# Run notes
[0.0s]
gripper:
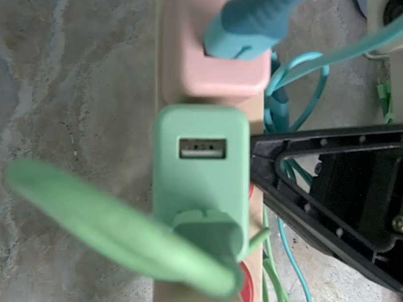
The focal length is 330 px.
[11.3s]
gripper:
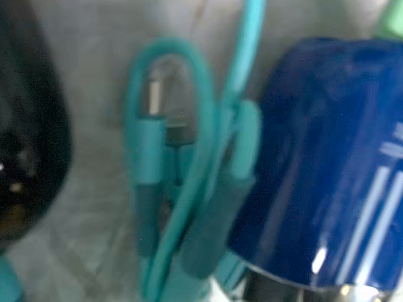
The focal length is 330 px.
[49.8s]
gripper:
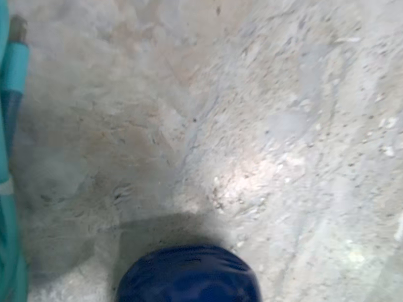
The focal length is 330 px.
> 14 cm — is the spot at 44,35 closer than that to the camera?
yep
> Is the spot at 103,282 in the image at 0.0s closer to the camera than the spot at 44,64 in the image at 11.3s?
nope
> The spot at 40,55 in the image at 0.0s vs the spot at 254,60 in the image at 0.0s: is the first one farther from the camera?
yep
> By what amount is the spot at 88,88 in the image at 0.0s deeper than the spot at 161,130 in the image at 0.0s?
11.1 cm
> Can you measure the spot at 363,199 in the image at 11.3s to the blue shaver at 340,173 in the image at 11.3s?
0.8 cm
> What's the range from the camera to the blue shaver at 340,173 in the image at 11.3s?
7.4 cm
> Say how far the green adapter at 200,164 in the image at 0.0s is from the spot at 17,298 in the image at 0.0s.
15.4 cm
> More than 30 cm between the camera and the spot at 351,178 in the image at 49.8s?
nope
